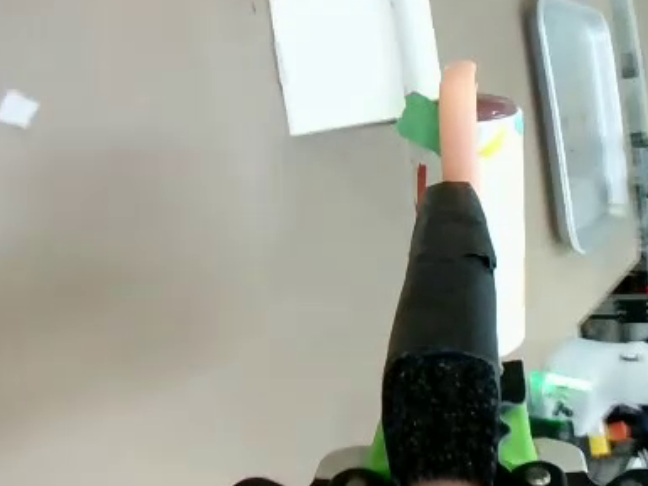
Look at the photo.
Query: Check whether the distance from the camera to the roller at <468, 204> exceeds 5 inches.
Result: Yes
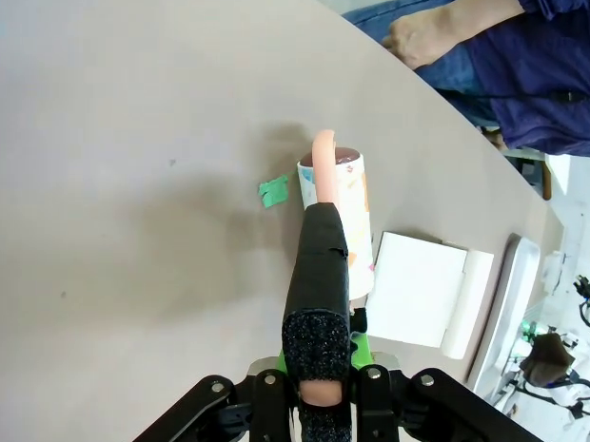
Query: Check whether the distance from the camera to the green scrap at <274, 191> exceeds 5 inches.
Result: Yes
